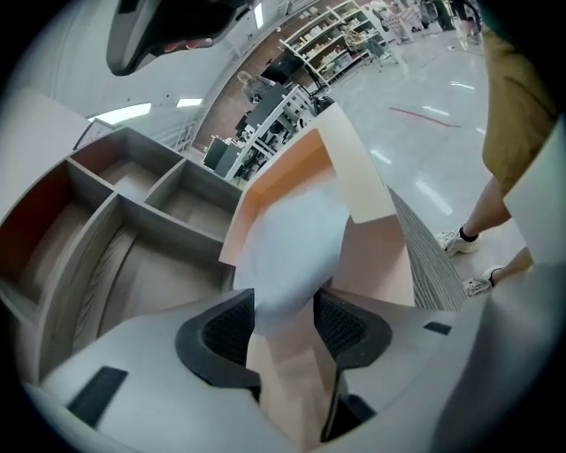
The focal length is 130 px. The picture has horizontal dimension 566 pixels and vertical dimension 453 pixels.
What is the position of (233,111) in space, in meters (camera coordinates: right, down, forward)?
(-1.669, -3.965, 3.641)

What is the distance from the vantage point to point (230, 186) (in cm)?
50.0

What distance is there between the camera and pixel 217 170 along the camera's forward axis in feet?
7.808

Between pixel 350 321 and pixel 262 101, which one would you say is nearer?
pixel 350 321

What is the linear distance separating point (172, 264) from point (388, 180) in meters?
1.298

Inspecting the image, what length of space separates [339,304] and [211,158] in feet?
9.578

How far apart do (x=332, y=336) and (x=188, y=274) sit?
0.387m

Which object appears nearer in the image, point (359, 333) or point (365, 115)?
point (359, 333)

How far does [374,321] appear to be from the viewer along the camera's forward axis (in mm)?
44

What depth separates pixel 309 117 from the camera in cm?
167.4

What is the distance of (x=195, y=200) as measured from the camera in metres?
0.474

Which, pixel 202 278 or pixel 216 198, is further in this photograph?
pixel 216 198

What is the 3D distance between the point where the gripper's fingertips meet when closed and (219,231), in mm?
455

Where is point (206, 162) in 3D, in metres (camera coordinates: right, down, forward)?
(-1.485, -1.247, 2.283)

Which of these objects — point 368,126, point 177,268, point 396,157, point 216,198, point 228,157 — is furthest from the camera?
point 228,157

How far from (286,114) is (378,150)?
71.44 inches

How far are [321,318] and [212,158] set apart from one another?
2908 millimetres

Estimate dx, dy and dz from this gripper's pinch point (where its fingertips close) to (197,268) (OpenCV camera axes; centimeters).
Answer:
(-25.3, 7.0, 23.2)

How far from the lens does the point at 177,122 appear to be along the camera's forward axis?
2718 millimetres

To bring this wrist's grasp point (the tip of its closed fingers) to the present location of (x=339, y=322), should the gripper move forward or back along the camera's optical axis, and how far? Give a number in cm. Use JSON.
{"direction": "back", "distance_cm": 4.9}

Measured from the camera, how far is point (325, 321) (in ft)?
0.236

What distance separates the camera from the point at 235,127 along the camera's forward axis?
391.0cm

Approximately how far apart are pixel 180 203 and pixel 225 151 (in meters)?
2.236

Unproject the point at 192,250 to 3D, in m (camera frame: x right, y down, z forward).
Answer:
(-0.249, 0.069, 0.329)

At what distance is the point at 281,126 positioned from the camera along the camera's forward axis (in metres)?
2.916

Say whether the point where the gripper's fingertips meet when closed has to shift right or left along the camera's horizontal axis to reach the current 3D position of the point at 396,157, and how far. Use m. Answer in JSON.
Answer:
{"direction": "right", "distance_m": 0.898}

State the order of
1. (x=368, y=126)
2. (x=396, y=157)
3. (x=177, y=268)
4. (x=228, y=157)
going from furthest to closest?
(x=228, y=157), (x=368, y=126), (x=396, y=157), (x=177, y=268)
